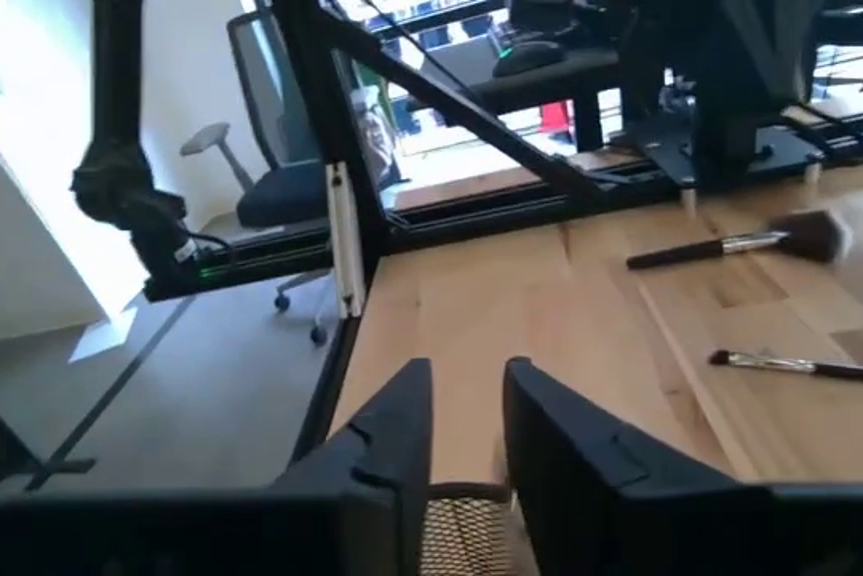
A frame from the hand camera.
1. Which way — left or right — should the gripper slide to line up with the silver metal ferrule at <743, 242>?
Right.
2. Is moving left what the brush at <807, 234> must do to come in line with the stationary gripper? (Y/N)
Y.
